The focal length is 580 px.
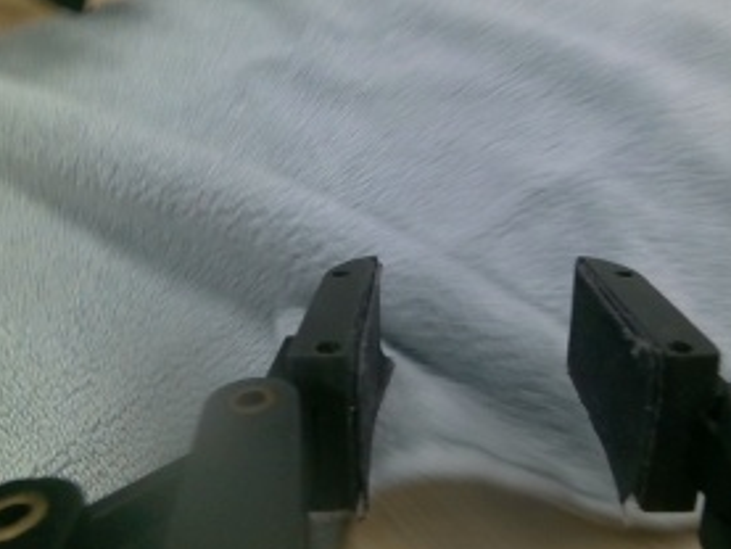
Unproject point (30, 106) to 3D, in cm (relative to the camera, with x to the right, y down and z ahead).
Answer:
(-13.1, -6.6, 24.0)

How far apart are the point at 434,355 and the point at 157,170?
118 millimetres

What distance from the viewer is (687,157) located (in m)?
0.189

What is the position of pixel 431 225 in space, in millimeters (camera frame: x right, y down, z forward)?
(22, -16, 190)

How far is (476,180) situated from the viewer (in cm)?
19.7

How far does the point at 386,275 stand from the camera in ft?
0.576

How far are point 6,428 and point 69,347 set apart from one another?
0.089ft

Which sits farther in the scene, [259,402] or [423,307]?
[423,307]

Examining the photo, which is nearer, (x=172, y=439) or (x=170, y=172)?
(x=172, y=439)

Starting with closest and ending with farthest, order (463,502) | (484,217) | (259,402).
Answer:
1. (259,402)
2. (463,502)
3. (484,217)

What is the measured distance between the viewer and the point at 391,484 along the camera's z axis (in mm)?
142

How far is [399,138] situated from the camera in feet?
0.701

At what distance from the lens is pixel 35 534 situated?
0.057m

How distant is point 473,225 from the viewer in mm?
187

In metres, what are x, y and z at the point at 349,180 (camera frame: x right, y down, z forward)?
(-0.005, -0.033, 0.206)

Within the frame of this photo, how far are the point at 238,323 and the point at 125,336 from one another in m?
0.034

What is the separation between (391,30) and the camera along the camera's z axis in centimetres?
25.2

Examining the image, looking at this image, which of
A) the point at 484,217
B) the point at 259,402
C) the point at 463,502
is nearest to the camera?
the point at 259,402

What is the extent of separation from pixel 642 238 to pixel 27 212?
0.215 metres

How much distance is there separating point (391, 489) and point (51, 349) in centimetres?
11.4

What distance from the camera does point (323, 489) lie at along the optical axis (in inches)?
3.10

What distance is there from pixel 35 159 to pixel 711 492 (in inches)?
9.44

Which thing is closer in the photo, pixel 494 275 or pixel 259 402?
pixel 259 402
